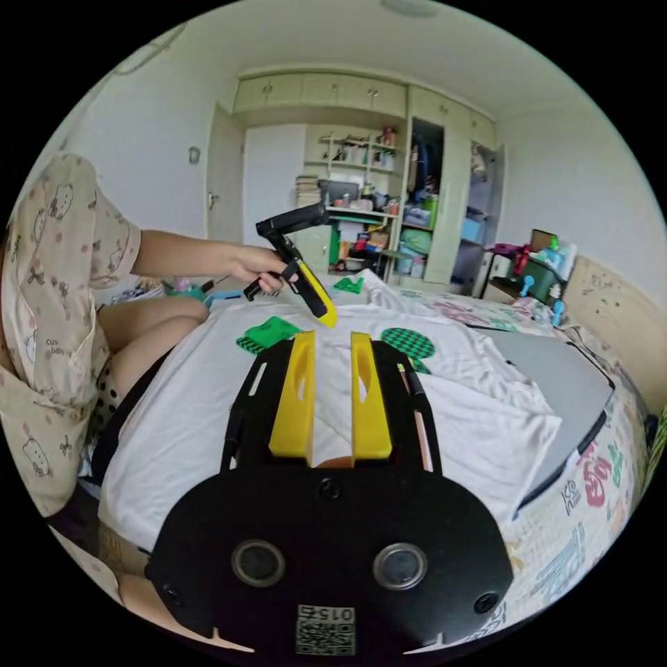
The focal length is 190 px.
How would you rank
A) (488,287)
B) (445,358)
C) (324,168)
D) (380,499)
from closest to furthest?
(380,499)
(445,358)
(488,287)
(324,168)

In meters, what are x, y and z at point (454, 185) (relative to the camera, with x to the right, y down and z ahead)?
(1.499, -1.891, 1.686)

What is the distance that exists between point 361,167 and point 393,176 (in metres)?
0.454

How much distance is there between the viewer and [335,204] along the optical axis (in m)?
2.112

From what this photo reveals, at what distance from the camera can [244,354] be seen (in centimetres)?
35.8

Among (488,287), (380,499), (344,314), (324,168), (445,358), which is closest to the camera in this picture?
(380,499)

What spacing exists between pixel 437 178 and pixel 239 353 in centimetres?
290.5

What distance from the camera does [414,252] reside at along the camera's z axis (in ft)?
7.524

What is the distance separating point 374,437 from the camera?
6.2 cm

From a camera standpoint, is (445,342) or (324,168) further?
(324,168)

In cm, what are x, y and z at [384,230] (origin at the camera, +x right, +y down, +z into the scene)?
(66.9, -141.6, 228.7)

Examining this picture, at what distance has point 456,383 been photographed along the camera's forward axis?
0.330m

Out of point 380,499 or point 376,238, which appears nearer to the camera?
point 380,499

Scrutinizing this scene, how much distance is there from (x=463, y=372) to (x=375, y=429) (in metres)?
0.398

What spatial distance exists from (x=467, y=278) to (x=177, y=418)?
3.311 meters

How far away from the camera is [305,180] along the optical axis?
187.3 centimetres

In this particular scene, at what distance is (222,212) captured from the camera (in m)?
2.031

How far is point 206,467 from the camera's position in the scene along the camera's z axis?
0.174 m

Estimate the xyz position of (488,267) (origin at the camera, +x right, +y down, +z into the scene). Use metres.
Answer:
(1.658, -0.763, 1.625)

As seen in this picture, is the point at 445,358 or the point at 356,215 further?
the point at 356,215

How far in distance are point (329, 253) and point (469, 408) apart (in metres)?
2.506

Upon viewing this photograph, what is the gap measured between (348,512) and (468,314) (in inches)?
35.56

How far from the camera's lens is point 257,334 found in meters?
0.405
